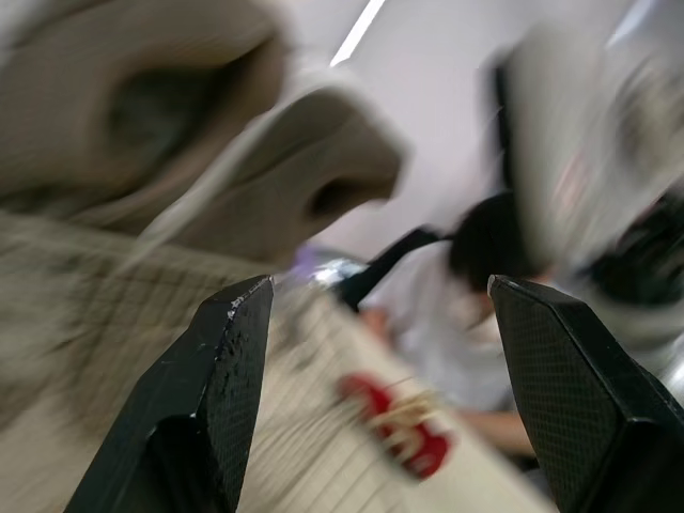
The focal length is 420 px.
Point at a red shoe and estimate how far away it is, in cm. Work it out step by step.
Location: (398, 421)
Edges: (377, 434), (424, 394)
Apparent span = sqrt((424 - 377)^2 + (434 - 394)^2) = 62 px
Real span ≈ 6.8 cm
Distance = focal length * real span / apparent span = 420 * 6.8 / 62 = 46.1 cm
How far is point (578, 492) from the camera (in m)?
0.07
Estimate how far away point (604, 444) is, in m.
0.06
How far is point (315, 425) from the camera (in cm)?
40.7
